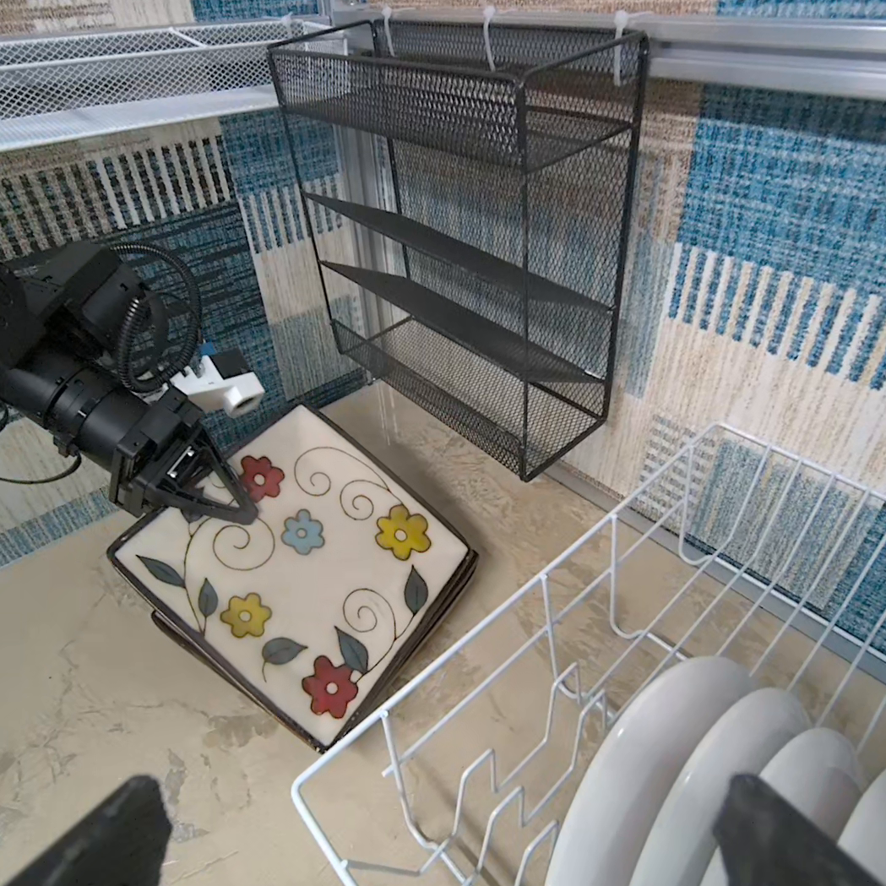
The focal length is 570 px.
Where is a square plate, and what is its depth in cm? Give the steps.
Pixel: (317, 588)
Opposite edges: (210, 665), (380, 464)
Size in the image = sqrt((380 - 210)^2 + (665 - 464)^2) = 263 px
True size ≈ 21.6 cm
Distance from the camera = focal length * true size / size in the image = 570 * 21.6 / 263 = 46.8 cm
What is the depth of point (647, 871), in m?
0.217
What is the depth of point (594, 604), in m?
0.538
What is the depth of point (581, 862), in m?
0.226
